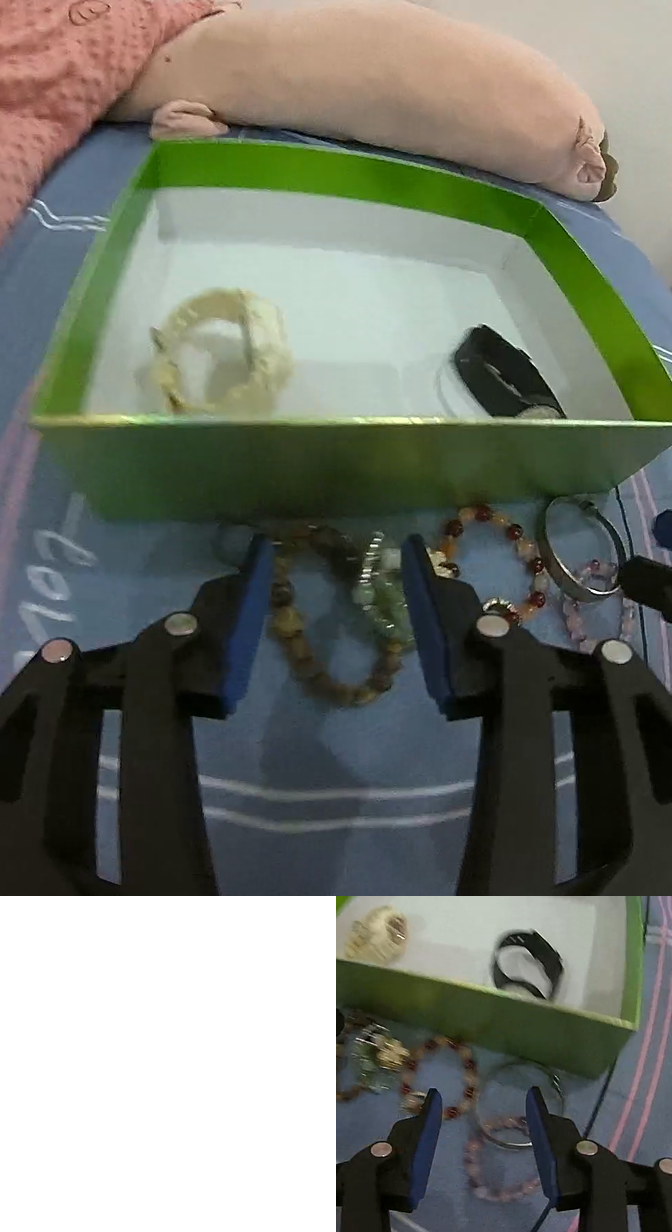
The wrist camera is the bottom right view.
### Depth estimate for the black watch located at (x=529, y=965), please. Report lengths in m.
0.226

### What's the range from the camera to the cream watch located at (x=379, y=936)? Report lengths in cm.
20.4

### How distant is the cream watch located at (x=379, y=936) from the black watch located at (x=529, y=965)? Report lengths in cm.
13.3

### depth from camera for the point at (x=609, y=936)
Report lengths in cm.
23.5

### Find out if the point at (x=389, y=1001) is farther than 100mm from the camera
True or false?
True.

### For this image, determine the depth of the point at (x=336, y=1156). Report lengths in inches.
6.8

